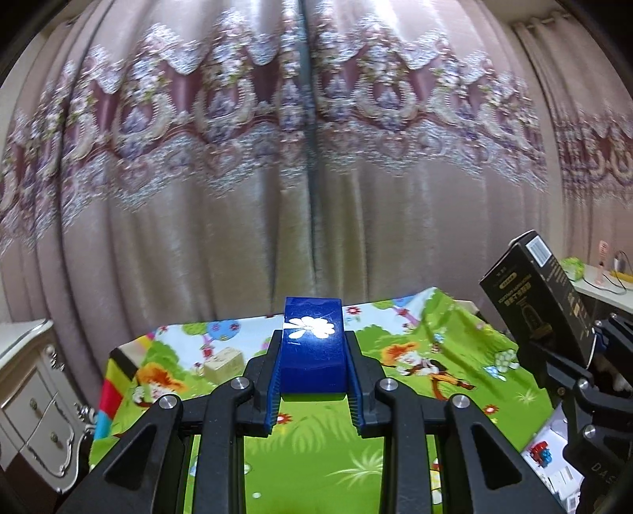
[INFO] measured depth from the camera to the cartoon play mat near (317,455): 30 cm.
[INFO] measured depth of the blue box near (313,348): 10 cm.
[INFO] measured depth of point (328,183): 63 cm.
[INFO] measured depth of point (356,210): 65 cm.
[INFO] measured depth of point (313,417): 39 cm.
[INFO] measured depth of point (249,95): 53 cm.
